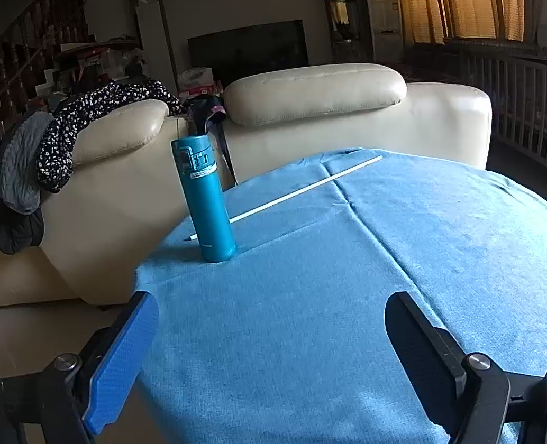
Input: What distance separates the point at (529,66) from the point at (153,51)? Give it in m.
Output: Approximately 4.52 meters.
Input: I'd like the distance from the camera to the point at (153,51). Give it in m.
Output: Approximately 4.01 meters.
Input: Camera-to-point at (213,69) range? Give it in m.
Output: Approximately 4.20 meters.
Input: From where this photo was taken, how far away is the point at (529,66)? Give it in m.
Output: Approximately 1.42 meters.
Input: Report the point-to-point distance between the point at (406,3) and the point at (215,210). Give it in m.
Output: Approximately 4.63 meters.
